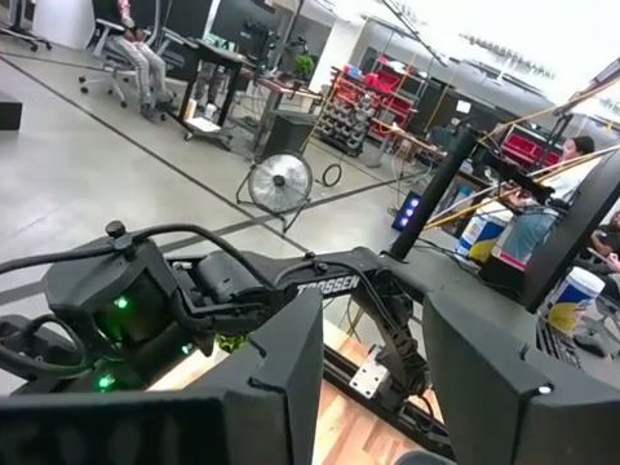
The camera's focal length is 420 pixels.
Compared to 1m, is the round metal floor fan wider? Return a boolean.
Answer: False
